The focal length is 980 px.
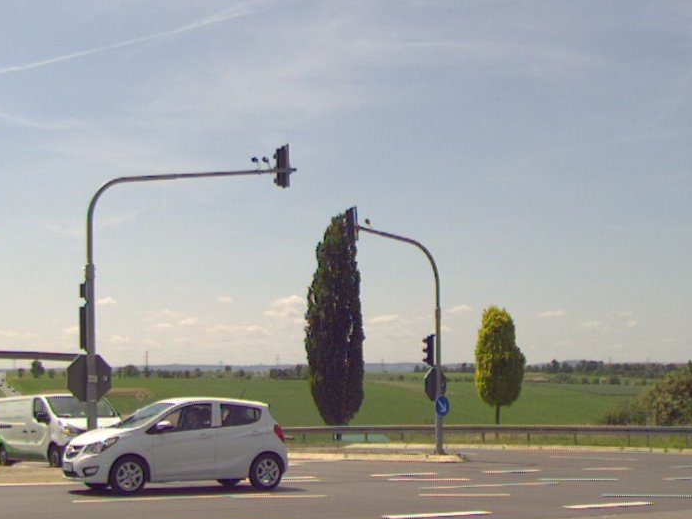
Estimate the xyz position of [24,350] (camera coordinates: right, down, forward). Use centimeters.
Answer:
(-2186, 590, 6580)

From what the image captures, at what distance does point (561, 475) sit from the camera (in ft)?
59.7

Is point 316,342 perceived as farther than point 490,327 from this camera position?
Yes

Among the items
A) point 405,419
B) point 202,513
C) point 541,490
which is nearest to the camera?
point 202,513

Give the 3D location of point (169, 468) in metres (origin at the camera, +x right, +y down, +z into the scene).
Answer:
(-2.75, 3.12, 15.02)

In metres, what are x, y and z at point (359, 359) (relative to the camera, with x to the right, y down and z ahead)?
(0.66, 4.98, 51.00)

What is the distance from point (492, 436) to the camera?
127 ft

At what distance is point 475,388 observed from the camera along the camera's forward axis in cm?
4411

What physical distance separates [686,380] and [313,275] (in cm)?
2006

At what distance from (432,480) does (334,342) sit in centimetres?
3314

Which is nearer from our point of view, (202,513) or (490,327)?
(202,513)

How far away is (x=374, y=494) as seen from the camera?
45.3 ft

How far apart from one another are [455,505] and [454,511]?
478 millimetres

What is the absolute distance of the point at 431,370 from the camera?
92.2 ft

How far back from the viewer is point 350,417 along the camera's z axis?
43354 millimetres

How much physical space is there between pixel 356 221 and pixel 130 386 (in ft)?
113

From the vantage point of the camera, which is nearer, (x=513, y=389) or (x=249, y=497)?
(x=249, y=497)

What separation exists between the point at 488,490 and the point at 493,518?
3.99 metres

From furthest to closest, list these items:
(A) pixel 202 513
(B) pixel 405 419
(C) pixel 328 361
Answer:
(C) pixel 328 361, (B) pixel 405 419, (A) pixel 202 513

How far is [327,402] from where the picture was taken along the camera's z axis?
50348 mm

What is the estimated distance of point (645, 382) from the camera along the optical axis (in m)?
51.8

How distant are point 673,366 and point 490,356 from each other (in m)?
13.6

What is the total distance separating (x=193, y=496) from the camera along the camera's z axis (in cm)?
1337
